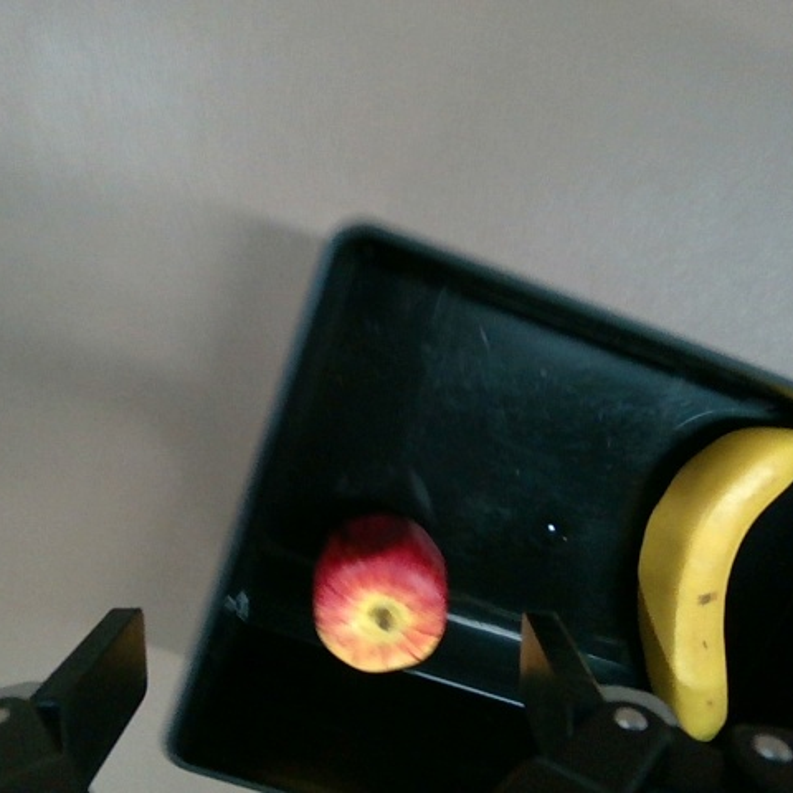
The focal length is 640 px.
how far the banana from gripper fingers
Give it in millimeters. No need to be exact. 229
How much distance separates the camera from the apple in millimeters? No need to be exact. 288
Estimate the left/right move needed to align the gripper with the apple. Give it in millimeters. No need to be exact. right by 13
